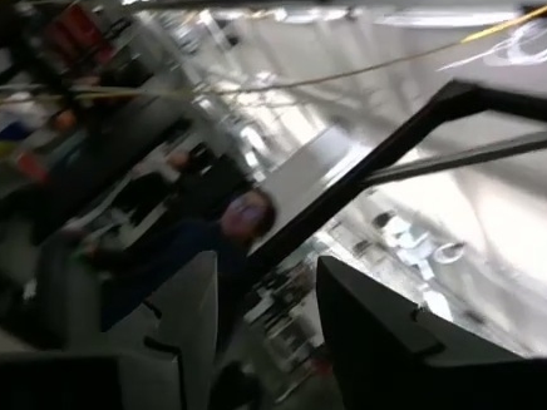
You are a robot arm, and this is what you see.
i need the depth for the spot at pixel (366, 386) Around 78 mm
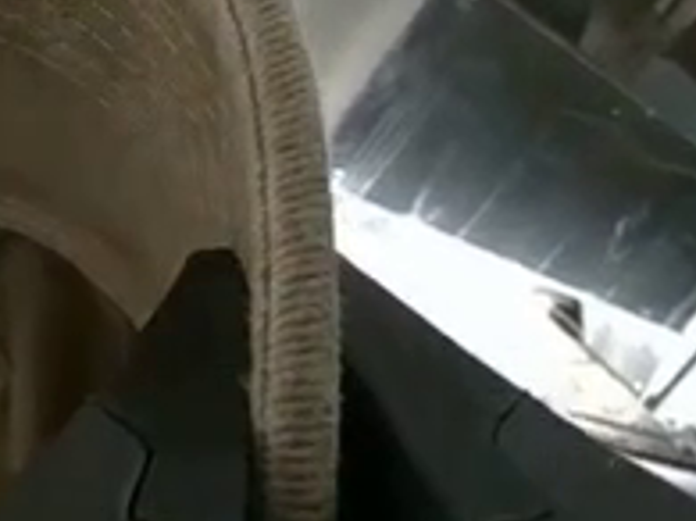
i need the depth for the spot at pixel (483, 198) Around 2107 mm
